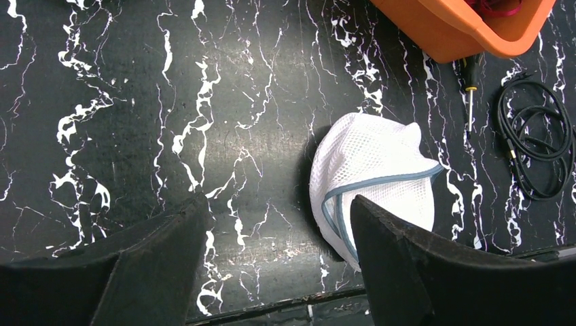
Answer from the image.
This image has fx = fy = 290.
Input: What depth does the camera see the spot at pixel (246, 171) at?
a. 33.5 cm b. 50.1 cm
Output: a
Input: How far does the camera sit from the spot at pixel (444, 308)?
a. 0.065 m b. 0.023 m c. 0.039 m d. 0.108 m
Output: a
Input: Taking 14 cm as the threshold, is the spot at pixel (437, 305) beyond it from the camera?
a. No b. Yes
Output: a
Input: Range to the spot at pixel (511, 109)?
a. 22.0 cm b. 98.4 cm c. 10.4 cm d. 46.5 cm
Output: d
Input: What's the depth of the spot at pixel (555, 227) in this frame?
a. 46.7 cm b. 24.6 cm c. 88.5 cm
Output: a
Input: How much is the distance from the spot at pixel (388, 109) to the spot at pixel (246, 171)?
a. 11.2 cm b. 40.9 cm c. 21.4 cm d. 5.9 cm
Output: c
